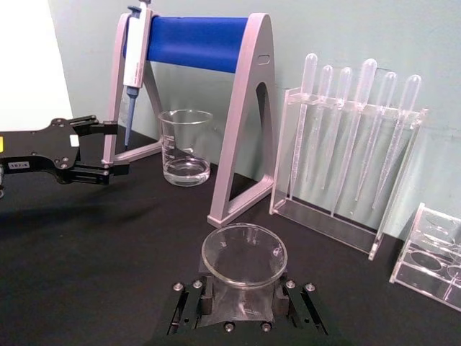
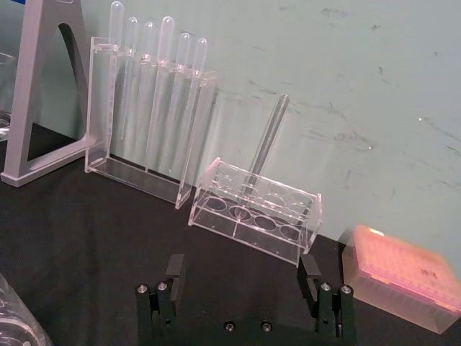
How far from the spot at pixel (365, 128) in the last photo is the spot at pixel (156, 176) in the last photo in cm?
approximately 31.0 centimeters
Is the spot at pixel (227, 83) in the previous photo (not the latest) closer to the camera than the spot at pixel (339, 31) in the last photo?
no
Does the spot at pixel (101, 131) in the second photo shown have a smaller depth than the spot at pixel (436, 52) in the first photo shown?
no
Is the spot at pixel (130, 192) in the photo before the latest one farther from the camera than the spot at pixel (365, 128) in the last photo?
yes
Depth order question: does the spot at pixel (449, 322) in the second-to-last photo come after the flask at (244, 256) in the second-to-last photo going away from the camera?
yes
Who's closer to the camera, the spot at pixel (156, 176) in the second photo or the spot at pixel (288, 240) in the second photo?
the spot at pixel (288, 240) in the second photo
